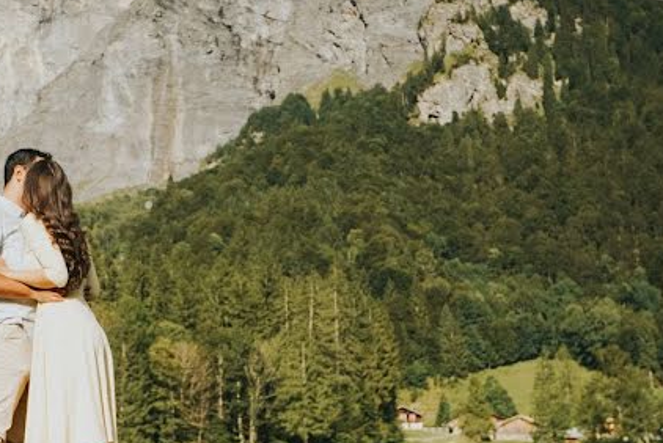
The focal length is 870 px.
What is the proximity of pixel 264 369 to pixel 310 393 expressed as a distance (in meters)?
4.14

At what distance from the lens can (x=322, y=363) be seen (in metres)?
75.2

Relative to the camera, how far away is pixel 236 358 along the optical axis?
72.1 meters

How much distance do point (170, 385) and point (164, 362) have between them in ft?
6.04

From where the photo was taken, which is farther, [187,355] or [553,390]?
[553,390]

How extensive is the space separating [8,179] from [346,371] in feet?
233

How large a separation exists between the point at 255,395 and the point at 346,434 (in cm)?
843

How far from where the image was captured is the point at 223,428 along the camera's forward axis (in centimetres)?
6968

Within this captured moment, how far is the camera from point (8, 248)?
742cm

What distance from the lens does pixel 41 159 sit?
7.57m

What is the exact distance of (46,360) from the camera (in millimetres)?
7095

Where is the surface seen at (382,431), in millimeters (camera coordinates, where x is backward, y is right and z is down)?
(-79504, 4132, 18317)

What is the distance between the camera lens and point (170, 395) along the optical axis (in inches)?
2629

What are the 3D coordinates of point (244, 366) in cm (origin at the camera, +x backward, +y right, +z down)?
(-7227, -736, 1192)

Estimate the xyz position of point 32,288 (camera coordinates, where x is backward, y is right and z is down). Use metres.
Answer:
(-7.12, -2.53, 0.58)

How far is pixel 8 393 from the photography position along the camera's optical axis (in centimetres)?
731

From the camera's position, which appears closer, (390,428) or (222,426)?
(222,426)

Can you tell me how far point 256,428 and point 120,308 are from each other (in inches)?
628

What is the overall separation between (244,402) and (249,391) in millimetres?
1009

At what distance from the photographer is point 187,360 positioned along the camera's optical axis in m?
67.4
